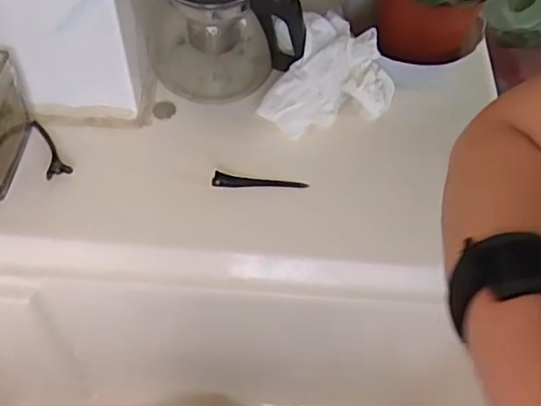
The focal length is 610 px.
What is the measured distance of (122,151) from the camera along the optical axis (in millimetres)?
595

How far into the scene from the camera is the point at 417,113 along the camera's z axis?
2.002 ft

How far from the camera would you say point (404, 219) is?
2.323ft

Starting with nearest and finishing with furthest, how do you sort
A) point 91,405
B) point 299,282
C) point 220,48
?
1. point 299,282
2. point 220,48
3. point 91,405

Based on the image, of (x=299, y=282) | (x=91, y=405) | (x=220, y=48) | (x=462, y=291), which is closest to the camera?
(x=462, y=291)

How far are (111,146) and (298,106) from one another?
183 mm

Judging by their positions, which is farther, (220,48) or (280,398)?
(280,398)

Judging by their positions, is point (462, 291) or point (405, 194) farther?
point (405, 194)

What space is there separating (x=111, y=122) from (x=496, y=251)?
0.420 m

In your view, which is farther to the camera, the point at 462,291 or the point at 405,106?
the point at 405,106

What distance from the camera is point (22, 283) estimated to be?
1.735 feet

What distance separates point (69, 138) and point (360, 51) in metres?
0.290

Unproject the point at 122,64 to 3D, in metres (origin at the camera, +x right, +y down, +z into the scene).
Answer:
(-0.130, -0.123, 0.538)

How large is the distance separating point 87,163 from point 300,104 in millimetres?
206

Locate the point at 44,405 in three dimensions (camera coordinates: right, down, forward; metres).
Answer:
(-0.219, 0.196, 0.635)

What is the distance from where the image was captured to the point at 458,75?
2.026 feet

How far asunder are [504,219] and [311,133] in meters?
0.342

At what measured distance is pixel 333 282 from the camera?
0.526m

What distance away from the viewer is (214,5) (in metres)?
0.524

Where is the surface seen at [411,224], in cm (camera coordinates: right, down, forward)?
(16.6, 2.5, 71.3)

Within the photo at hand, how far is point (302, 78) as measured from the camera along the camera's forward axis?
0.575m

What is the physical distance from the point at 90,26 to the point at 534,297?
40.6 centimetres

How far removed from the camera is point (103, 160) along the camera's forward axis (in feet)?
1.924
